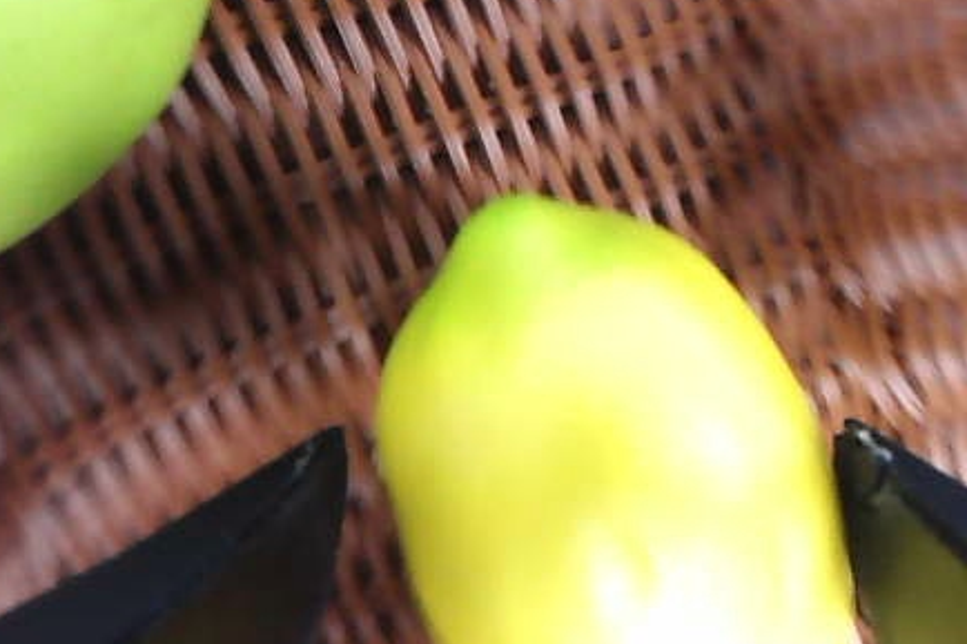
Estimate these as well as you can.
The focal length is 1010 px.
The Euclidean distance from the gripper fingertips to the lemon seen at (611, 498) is 2 cm.
